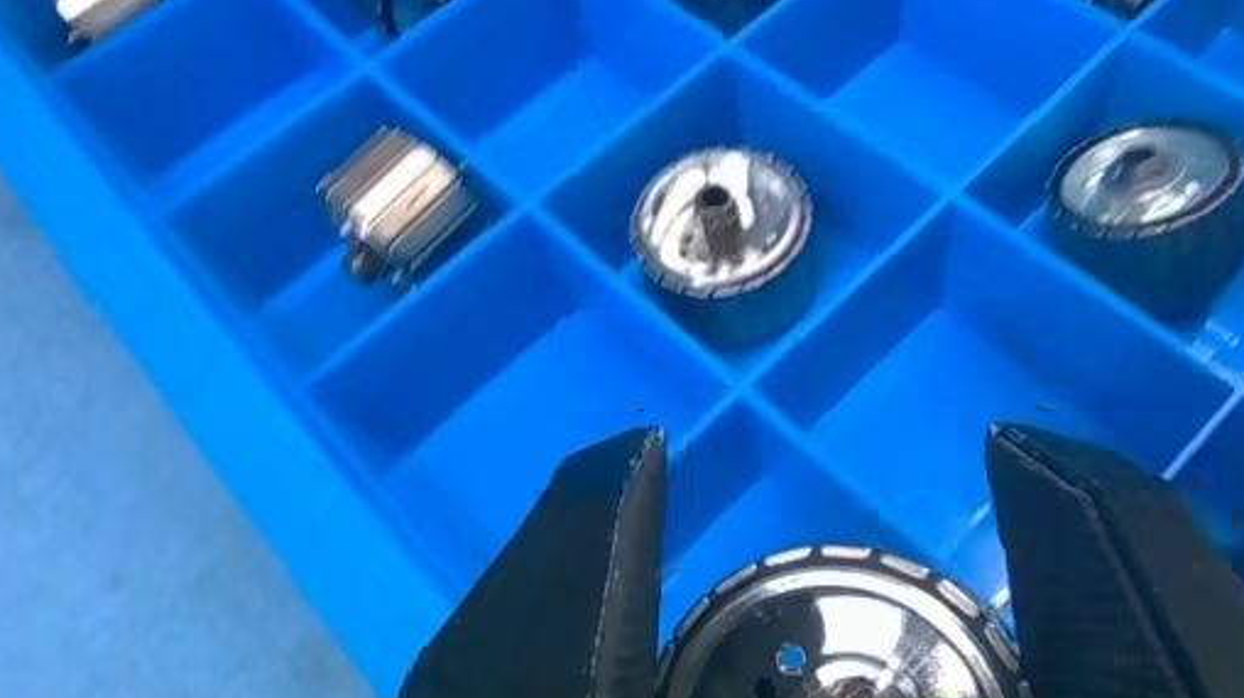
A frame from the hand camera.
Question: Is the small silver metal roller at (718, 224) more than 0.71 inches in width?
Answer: yes

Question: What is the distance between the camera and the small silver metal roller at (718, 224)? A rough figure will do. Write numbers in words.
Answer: seven inches

